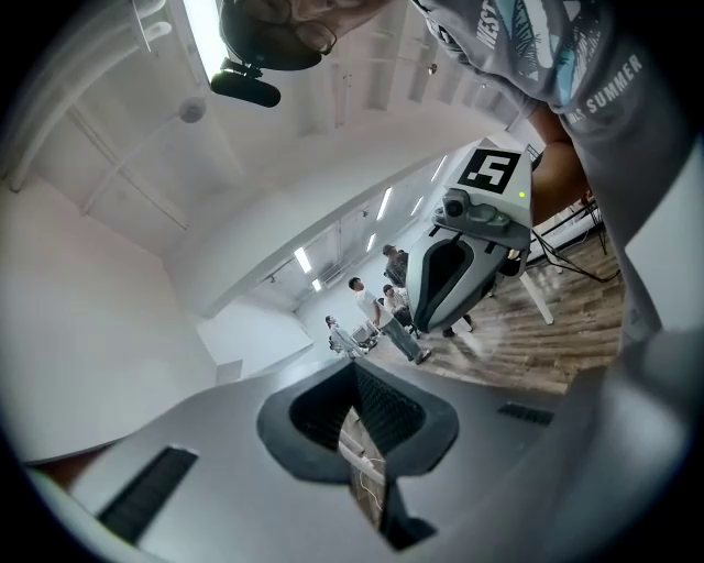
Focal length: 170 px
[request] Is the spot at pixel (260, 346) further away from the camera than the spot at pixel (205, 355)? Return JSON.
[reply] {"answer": true}
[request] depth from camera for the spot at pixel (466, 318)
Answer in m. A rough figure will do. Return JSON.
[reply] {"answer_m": 2.0}
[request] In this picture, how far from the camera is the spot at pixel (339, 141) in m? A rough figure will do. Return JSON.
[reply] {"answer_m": 1.9}
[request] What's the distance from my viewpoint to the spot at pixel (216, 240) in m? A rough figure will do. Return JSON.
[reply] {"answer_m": 1.4}
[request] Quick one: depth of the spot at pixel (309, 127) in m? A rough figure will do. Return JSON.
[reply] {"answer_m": 1.8}
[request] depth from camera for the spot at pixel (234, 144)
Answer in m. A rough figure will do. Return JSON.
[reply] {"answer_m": 1.3}
